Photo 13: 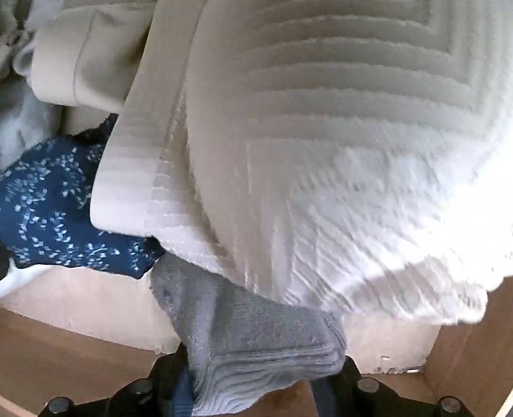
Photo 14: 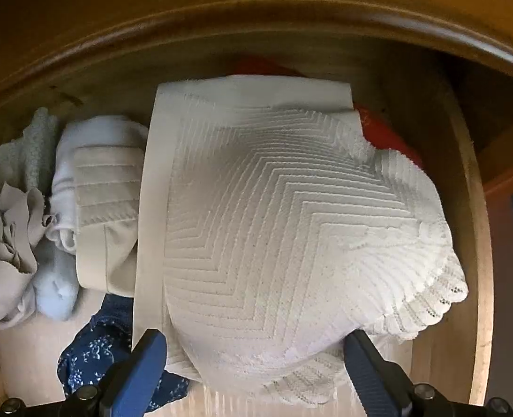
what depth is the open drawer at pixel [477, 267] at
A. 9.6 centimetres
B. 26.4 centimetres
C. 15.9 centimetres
A.

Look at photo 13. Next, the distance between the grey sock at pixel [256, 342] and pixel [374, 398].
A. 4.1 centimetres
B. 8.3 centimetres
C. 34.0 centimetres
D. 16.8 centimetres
A.

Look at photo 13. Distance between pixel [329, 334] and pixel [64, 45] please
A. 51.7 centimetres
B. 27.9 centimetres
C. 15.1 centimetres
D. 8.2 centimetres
C.

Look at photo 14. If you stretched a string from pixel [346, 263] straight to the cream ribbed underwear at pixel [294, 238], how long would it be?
2.0 centimetres

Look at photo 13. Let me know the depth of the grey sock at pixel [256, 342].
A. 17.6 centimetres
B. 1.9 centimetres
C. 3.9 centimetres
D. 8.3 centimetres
D.

